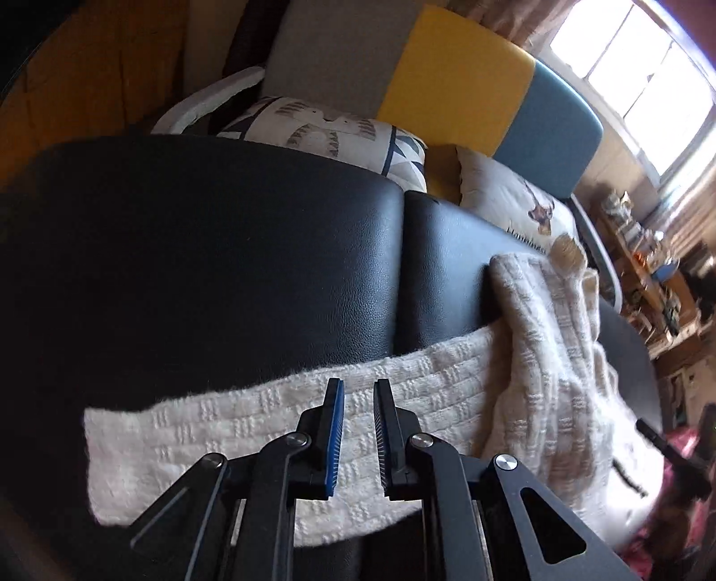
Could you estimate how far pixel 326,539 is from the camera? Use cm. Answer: 13.1 centimetres or so.
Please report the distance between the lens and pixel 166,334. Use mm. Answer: It's roughly 177 millimetres from the lens.
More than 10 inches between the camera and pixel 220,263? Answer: no
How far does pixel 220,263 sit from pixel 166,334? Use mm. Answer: Roughly 78 millimetres in a straight line.
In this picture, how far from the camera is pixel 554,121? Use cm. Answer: Around 55.4 centimetres.
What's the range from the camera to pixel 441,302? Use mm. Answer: I'd estimate 259 millimetres.
